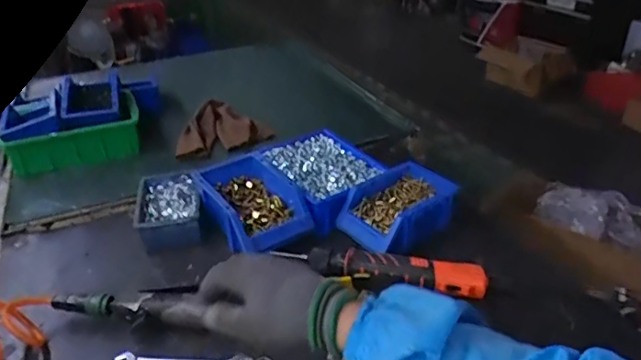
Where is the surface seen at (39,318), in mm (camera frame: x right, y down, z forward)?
(-363, 179, 678)

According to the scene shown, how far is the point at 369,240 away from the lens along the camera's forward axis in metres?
0.74

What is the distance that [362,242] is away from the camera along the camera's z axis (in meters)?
0.75

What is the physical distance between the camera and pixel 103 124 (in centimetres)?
98.7

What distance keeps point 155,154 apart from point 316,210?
44.4cm

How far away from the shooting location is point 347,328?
16.43 inches

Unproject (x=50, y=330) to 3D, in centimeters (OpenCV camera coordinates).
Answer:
(-34.1, 18.9, 66.1)

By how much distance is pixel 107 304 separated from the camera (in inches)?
25.31

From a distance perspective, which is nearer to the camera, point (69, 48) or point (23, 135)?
point (23, 135)

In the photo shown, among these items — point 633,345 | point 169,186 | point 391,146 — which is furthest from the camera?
point 633,345

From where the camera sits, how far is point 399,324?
392 mm

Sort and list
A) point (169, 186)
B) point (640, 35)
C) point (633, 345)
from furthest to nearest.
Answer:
point (640, 35) → point (633, 345) → point (169, 186)

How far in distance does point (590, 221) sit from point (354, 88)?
78.2 cm

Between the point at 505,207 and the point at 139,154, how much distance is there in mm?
1099

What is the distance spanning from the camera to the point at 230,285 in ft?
1.53

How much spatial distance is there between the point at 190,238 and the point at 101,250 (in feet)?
0.46

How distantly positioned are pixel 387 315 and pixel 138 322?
0.36 m

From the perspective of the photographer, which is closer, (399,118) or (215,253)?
(215,253)

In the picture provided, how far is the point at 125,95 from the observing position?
1.10m

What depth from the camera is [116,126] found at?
3.278 feet

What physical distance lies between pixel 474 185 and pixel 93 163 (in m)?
1.14

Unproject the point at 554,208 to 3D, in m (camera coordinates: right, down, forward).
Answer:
(0.687, 0.082, 1.541)

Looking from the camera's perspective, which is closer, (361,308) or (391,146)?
(361,308)
